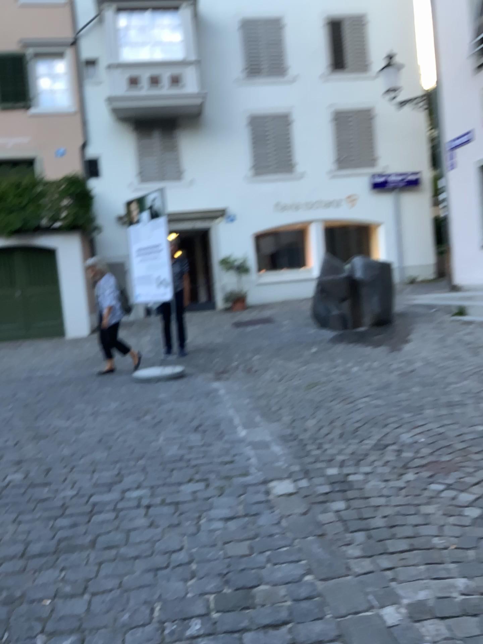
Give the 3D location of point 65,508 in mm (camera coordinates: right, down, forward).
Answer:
(-944, 1042, 2914)

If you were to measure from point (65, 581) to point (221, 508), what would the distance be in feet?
2.73

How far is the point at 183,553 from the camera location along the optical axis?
237 cm

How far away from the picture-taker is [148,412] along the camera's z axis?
181 inches

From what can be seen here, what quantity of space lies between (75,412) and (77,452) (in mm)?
1055

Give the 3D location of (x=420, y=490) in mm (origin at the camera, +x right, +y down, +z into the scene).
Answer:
(911, 890, 2740)

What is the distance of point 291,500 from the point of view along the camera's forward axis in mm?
2787

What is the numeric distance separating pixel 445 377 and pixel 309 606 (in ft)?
10.7

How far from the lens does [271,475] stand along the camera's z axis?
3137 millimetres

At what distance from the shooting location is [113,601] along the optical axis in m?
2.08

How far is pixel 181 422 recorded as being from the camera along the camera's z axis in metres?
4.27

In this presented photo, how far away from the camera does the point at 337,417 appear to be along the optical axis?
160 inches

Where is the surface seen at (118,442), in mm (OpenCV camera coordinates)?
(-879, 920, 3889)

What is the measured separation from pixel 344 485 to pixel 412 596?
0.97m

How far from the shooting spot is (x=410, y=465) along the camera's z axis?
10.0 feet

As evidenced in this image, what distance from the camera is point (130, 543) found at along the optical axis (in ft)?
8.18
